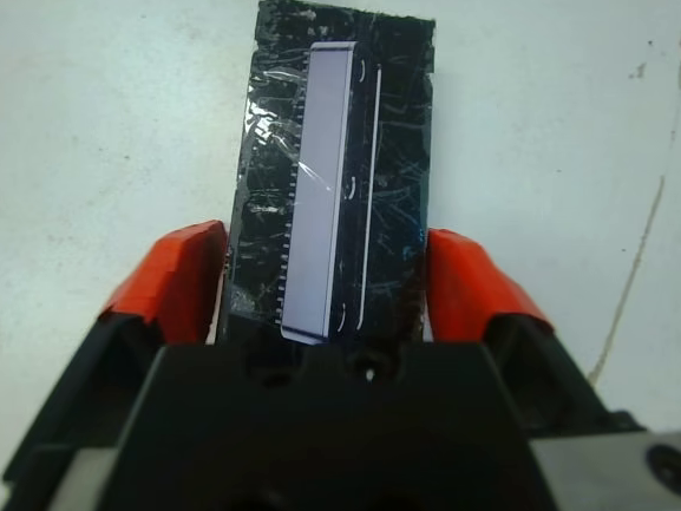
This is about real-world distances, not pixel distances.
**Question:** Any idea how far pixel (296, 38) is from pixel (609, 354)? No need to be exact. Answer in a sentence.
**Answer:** Taking depth into account, pixel (296, 38) and pixel (609, 354) are 6 inches apart.

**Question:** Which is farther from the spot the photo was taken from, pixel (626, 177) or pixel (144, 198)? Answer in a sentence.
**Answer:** Of pixel (626, 177) and pixel (144, 198), the one sitting further away is pixel (626, 177).

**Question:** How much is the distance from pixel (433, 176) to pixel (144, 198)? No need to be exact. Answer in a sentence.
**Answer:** As the crow flies, pixel (433, 176) to pixel (144, 198) is 4 inches.

